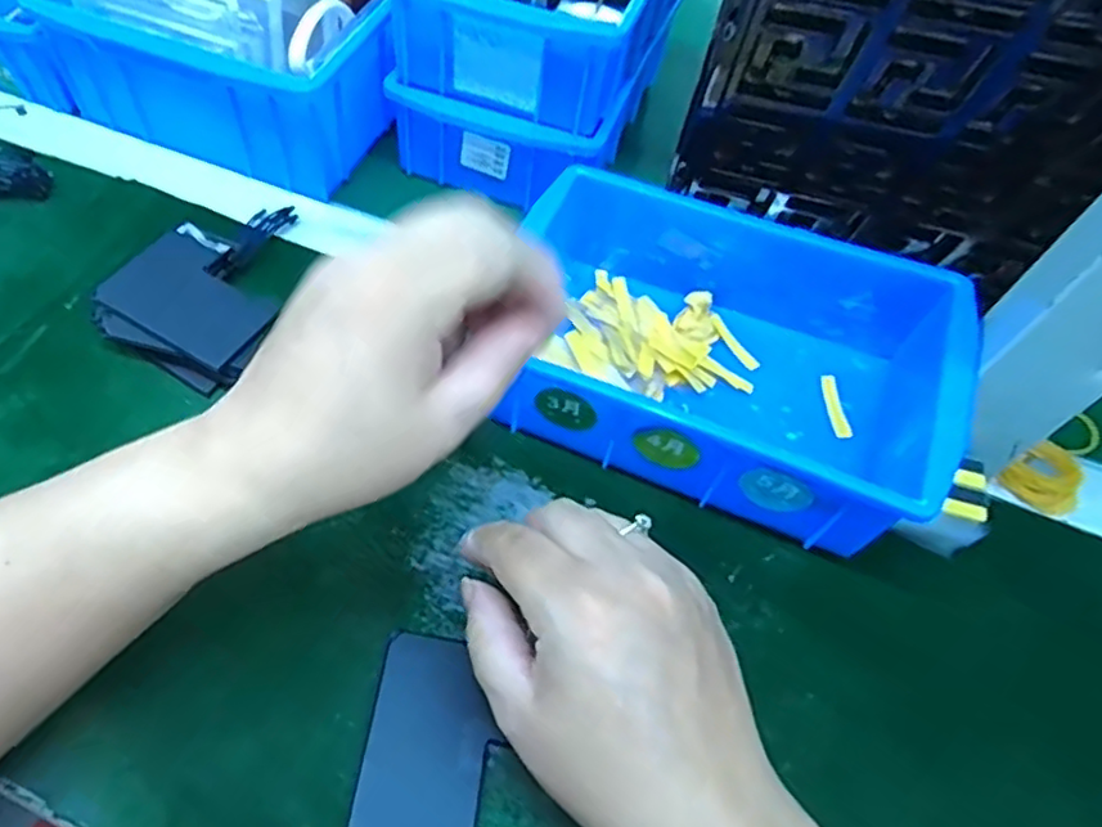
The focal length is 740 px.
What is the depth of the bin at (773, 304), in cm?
35.8
